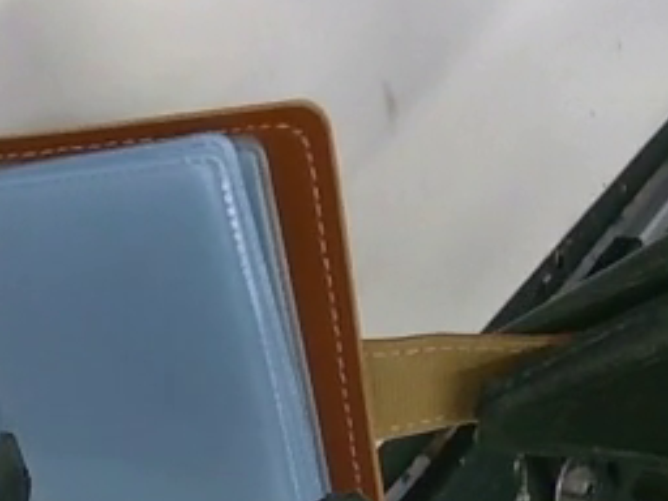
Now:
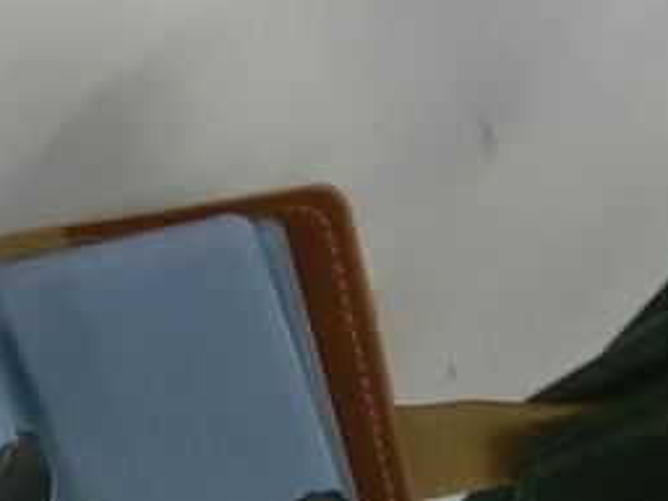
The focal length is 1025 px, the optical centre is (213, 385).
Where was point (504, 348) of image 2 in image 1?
[400, 317]
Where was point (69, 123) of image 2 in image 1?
out of view
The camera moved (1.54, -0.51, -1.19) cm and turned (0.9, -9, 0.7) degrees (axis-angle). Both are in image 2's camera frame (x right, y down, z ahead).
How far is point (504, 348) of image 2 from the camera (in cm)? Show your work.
Match in image 1: (400, 317)
Lens distortion: small
With the camera's turn undone = (400, 317) rotated by (-0.9, 9, -0.7) degrees = (572, 327)
Disparity in x = 572 − 504 = 68 px
Pixels from centre = 572 − 213 = 359 px
Depth = (focal length × move right − pixels from centre × move ahead) / disparity = (1025 × 1.54 − 359 × (-1.19)) / 68 = (1578.5 − (-427.21)) / 68 = 2005.71 / 68 = 29.5 cm
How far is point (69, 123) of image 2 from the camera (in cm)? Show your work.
Match in image 1: out of view, so can't triangulate
Estimated depth ≈ 21.2 cm
